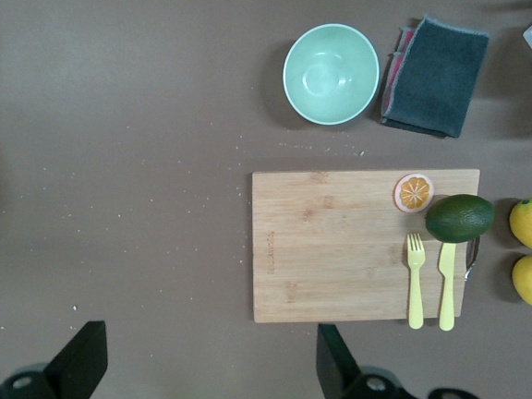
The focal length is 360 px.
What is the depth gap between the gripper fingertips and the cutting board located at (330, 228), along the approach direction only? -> Close to 14 inches.
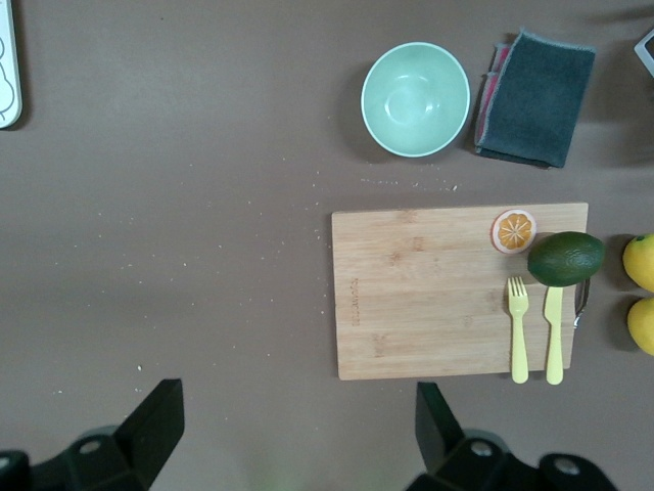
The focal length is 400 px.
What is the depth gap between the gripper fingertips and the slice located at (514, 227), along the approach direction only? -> Close to 13 inches.
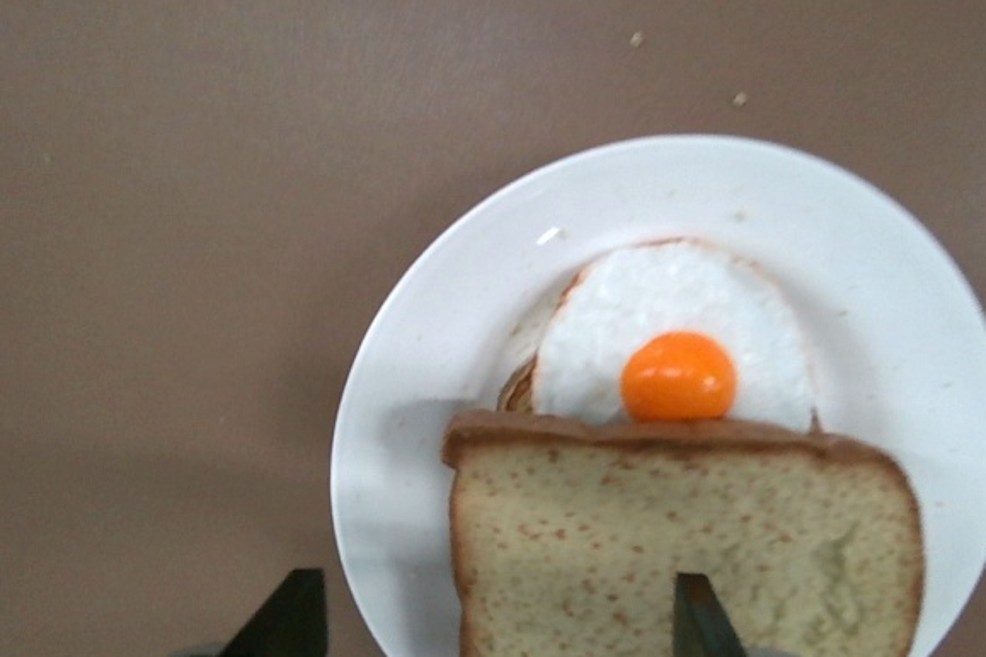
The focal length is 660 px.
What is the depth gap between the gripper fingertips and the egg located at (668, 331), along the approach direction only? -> Close to 2 inches.
